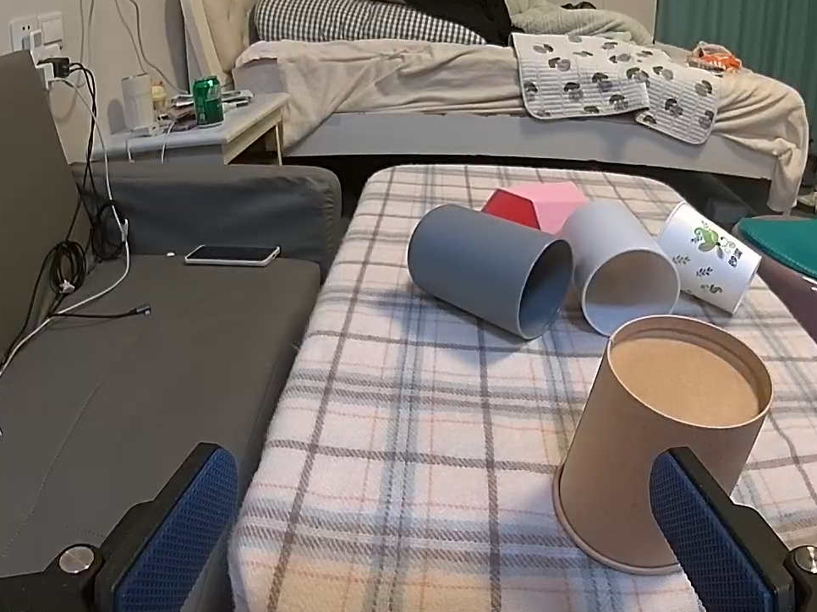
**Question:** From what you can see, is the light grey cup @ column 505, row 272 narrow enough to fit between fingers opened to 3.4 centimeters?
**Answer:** Nope.

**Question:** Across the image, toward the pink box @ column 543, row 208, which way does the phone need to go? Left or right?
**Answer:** right

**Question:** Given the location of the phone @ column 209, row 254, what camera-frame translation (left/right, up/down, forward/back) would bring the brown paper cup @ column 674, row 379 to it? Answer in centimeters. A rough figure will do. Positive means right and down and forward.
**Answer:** (-51, -12, +68)

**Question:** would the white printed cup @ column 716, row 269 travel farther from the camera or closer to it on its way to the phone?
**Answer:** farther

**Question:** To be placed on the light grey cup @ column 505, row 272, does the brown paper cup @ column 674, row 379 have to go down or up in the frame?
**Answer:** up

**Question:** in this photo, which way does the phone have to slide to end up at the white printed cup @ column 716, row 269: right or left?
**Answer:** right

